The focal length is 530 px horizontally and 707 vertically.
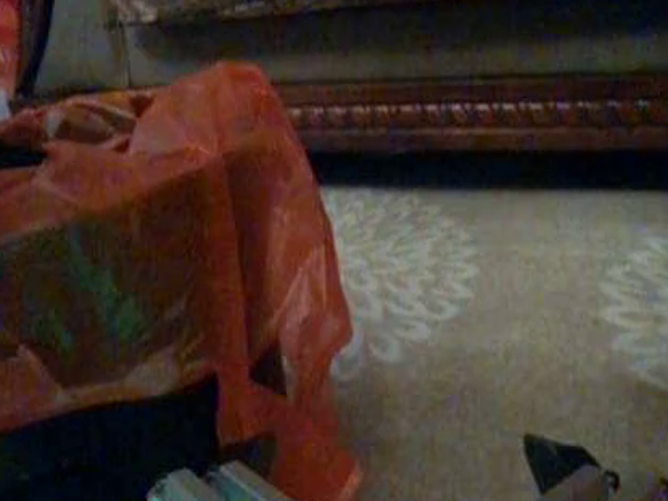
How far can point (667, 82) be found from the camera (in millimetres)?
721

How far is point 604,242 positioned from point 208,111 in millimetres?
628

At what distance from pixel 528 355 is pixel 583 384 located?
0.211 ft

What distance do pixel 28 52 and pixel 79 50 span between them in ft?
0.354

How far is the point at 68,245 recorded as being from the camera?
250mm

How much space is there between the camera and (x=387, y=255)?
779 millimetres

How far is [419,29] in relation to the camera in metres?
0.802

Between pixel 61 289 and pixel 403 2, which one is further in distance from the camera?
pixel 403 2

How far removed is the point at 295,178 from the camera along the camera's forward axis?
0.334m

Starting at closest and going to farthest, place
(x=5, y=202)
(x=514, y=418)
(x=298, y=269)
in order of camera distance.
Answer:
1. (x=5, y=202)
2. (x=298, y=269)
3. (x=514, y=418)

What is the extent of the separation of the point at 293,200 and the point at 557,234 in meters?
0.563

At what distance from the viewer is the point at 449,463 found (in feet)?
1.556

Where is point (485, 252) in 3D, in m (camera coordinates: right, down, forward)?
(0.223, 0.002, 0.753)

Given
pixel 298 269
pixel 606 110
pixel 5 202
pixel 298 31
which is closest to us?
pixel 5 202

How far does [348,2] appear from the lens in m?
0.758

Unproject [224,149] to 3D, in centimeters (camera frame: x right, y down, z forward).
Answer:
(-6.0, -4.2, 29.8)

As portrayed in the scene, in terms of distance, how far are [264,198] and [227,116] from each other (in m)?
0.041

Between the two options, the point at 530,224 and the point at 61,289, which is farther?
the point at 530,224

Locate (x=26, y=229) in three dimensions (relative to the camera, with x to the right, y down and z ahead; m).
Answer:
(-0.139, -0.007, 0.245)

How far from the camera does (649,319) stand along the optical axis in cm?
58.3

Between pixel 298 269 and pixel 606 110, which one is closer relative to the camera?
pixel 298 269

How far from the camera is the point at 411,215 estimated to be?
0.875 metres

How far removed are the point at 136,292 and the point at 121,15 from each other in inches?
27.42
